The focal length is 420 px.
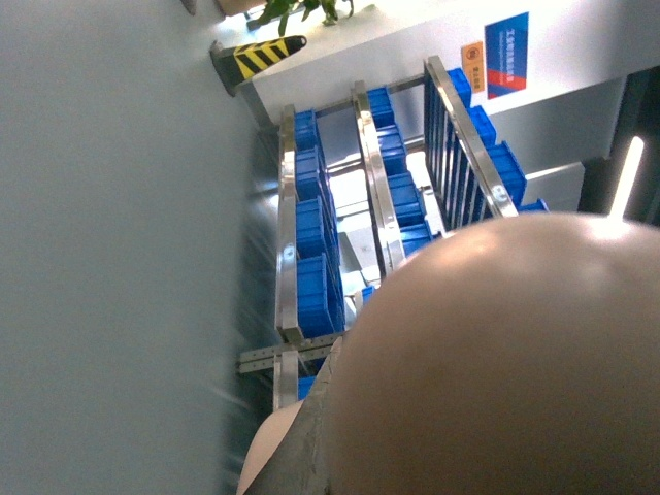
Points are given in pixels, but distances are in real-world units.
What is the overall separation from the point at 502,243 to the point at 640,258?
0.80 inches

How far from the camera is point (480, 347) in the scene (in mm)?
62

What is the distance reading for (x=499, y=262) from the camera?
0.070 metres

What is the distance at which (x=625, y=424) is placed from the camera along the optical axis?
0.054m

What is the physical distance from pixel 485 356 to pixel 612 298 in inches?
0.81

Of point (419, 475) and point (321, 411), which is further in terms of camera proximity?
point (321, 411)

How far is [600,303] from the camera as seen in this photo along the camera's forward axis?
61 millimetres

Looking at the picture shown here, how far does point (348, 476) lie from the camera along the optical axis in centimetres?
6.8

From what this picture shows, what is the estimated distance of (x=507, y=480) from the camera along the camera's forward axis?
0.055m

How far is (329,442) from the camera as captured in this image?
7.4cm

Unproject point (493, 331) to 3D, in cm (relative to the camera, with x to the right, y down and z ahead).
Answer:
(2.3, 1.1, 6.3)

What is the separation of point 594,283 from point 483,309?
0.017m

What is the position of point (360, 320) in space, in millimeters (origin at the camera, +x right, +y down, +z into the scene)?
(4, 13, 82)

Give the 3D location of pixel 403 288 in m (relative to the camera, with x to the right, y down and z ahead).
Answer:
(0.012, 0.006, 0.076)

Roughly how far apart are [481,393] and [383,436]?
1.7 centimetres

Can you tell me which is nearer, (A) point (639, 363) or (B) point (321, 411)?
(A) point (639, 363)

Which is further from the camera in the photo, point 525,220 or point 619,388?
point 525,220

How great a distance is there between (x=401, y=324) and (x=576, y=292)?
0.089 feet

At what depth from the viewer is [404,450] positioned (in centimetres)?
6.2

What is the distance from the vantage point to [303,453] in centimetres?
8.1
